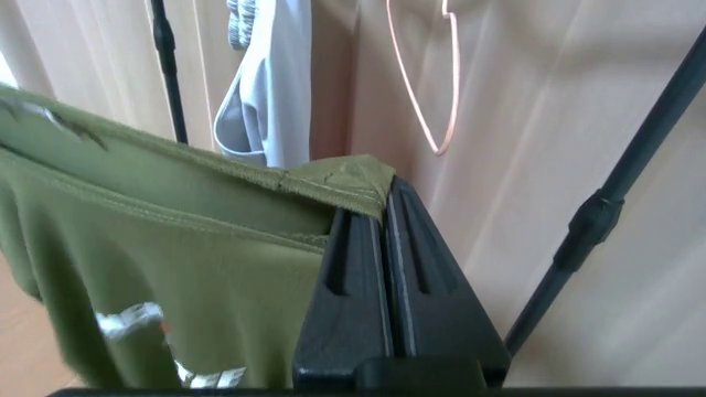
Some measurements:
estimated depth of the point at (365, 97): 0.677 metres
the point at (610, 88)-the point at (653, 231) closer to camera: the point at (610, 88)
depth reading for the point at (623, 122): 0.499 metres
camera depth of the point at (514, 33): 0.503 metres
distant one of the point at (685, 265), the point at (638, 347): the point at (638, 347)
